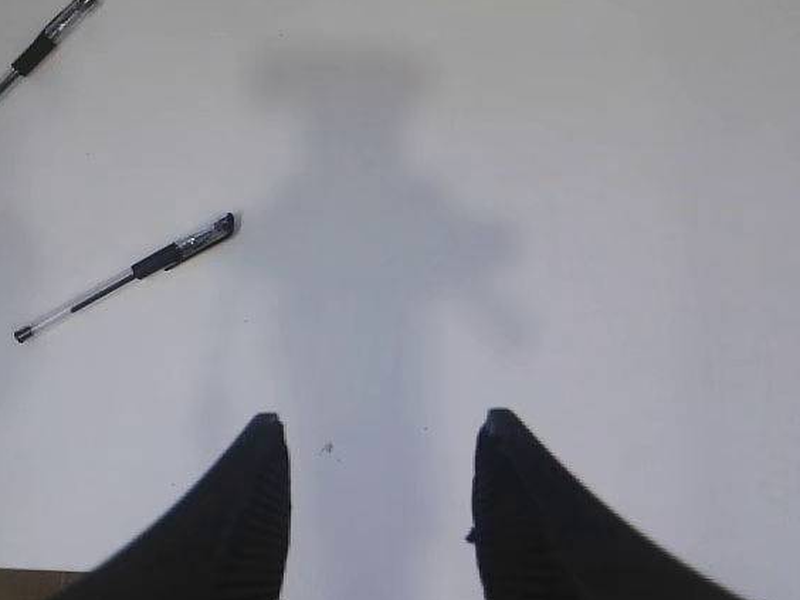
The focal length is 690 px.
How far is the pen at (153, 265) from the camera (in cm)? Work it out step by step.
True span ≈ 15.2 cm
Edge pixels: (15, 339), (235, 222)
Span in the image = √((235 − 15)² + (339 − 222)²) = 249 px
Distance from the camera = focal length × true span / span in the image = 690 × 15.2 / 249 = 42.1 cm
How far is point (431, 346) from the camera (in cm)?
39.7
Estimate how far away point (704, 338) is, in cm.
37.7
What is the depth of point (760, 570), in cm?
35.8
